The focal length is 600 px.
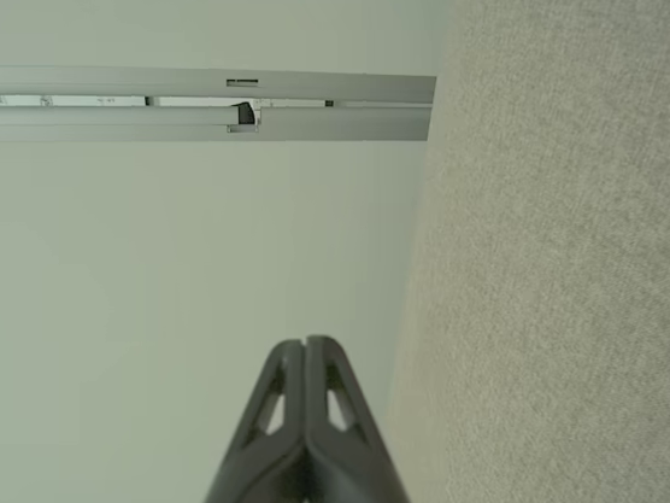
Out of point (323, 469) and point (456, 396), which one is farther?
point (456, 396)

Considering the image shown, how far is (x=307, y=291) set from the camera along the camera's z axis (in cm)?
79.7

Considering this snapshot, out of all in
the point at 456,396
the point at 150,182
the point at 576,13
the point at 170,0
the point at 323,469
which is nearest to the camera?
the point at 323,469

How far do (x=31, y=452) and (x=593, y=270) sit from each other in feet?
3.022

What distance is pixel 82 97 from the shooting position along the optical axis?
0.667 metres

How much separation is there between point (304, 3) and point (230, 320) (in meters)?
0.404

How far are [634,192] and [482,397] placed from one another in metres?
0.150

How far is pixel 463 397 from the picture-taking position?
34.8 centimetres

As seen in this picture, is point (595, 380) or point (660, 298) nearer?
point (660, 298)

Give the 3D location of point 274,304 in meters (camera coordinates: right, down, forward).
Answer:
(-0.083, 0.073, 0.803)

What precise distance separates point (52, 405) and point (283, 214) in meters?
0.465

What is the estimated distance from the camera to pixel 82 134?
0.677m

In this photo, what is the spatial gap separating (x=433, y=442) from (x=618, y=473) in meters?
0.199

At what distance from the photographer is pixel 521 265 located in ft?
0.935

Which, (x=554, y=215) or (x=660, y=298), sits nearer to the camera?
(x=660, y=298)

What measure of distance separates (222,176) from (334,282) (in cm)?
20.4

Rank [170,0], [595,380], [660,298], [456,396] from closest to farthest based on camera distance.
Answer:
[660,298] < [595,380] < [456,396] < [170,0]

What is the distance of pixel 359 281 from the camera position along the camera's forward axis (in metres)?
0.800

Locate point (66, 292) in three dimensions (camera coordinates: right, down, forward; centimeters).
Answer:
(-35.8, 5.4, 76.6)

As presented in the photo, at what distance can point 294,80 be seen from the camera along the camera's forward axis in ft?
2.242

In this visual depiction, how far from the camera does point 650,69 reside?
20.6 centimetres

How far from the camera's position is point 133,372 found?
831mm

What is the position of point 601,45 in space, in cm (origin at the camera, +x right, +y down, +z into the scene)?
(9.8, -7.5, 23.4)
